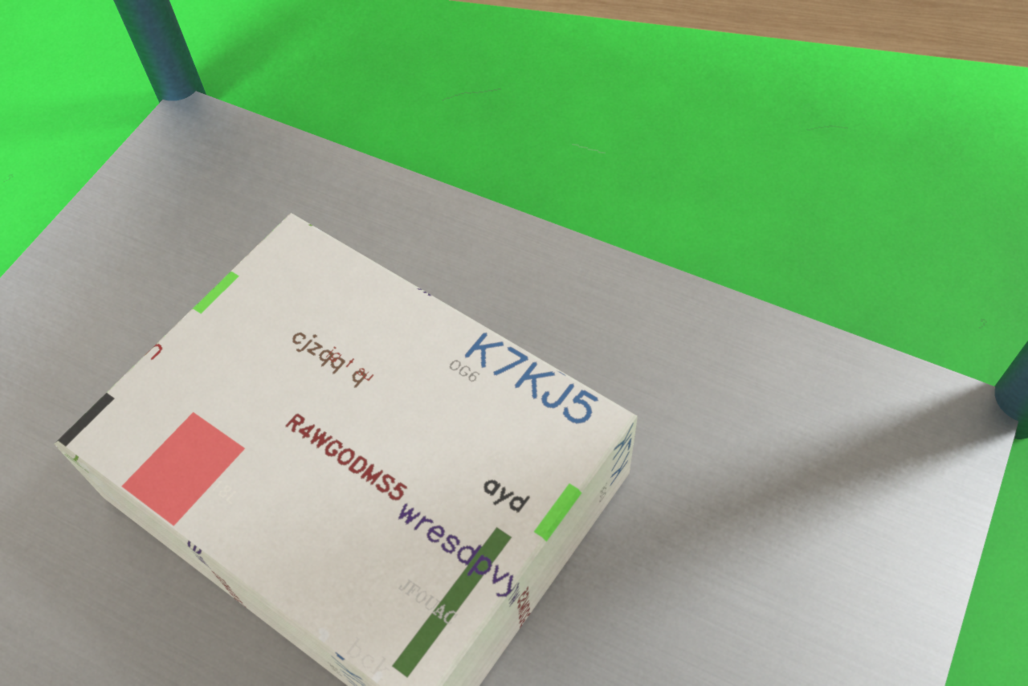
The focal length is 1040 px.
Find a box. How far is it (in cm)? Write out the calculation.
Location: (356, 462)
Endpoints: (174, 326), (547, 589)
Span in the image = sqrt((547 - 174)^2 + (589 - 326)^2) = 456 px
Actual span: about 8.9 cm
Distance = focal length * actual span / span in the image = 1040 * 8.9 / 456 = 20.3 cm
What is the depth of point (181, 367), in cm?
20.0
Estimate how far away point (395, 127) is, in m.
0.278
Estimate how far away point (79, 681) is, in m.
0.196
